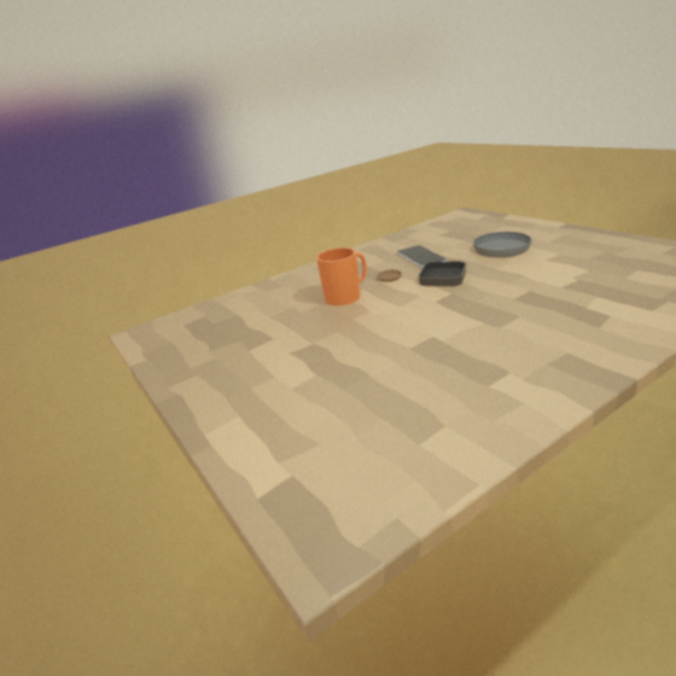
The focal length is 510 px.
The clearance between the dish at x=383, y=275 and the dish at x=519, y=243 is 8 inches.
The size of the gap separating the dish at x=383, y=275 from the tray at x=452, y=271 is 2 inches.
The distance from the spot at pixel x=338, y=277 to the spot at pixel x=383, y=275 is 7 inches.
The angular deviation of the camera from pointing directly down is 62 deg.
